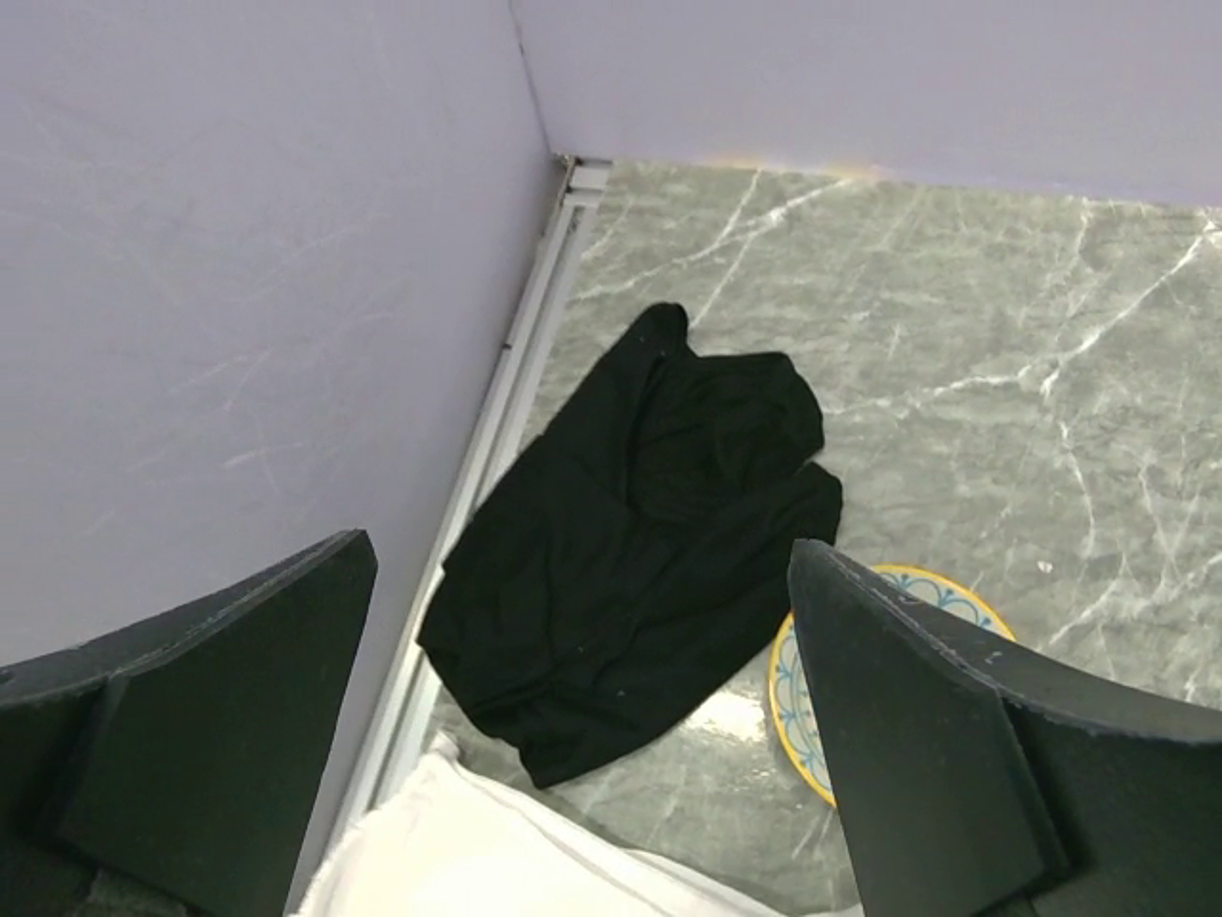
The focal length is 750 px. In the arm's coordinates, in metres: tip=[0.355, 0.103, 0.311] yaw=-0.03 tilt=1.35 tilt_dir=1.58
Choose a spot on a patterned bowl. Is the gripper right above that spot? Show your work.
Patterned bowl: at (787, 679)
Where the gripper would land: (676, 736)
Offset right in the image: about 0.058 m
Offset up in the image: about 0.022 m
Image right, in the arm's axes = (cos(yaw), sin(yaw)) = (cos(-0.03), sin(-0.03)) = (1.000, -0.030)
Image up, in the arm's axes = (-sin(yaw), cos(yaw)) = (0.030, 1.000)
Move = offset right * image right + offset up * image up = 0.058 * (1.000, -0.030) + 0.022 * (0.030, 1.000) = (0.059, 0.020) m
Target = tip + move = (0.355, 0.103) + (0.059, 0.020) = (0.414, 0.123) m
Distance to move = sqrt(0.059^2 + 0.020^2) = 0.062 m
Lined up (within 0.02 m)? 0.062 >= 0.02, so no
